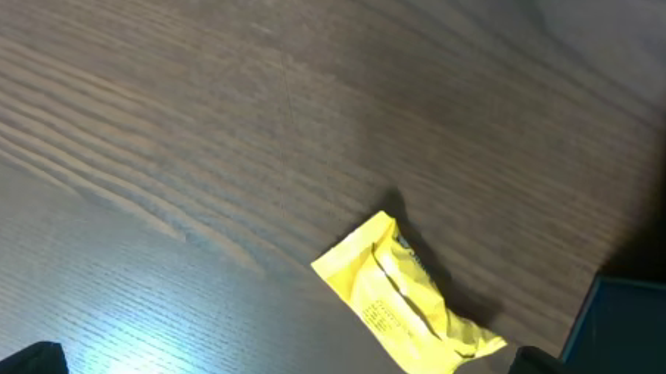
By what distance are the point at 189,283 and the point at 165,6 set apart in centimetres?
19.1

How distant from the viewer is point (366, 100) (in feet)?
1.092

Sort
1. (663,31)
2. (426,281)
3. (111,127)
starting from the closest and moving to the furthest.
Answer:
(426,281) < (111,127) < (663,31)

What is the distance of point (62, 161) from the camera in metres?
0.308

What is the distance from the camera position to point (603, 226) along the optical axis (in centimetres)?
34.3

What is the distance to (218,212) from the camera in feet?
1.038

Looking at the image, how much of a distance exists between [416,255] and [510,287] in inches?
3.09

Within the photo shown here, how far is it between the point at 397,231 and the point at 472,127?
9.7 cm

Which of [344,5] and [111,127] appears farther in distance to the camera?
[344,5]

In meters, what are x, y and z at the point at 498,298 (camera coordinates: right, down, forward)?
(0.110, 0.075, 0.331)

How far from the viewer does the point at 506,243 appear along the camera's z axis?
0.335m

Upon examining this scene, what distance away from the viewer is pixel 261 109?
32.5 cm

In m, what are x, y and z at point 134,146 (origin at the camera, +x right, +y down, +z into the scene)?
(-0.135, -0.028, 0.314)

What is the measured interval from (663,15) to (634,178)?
11.7cm

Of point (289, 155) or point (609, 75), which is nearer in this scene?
point (289, 155)

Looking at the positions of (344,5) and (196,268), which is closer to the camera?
(196,268)

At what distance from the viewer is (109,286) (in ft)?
1.000

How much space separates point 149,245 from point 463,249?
0.693 feet

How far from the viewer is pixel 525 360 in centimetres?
9.2

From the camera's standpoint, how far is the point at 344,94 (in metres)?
0.332

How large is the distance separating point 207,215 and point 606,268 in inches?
10.71

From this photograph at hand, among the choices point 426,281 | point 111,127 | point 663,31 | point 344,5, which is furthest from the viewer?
point 663,31

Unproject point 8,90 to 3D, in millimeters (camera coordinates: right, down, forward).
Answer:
(-224, -67, 308)
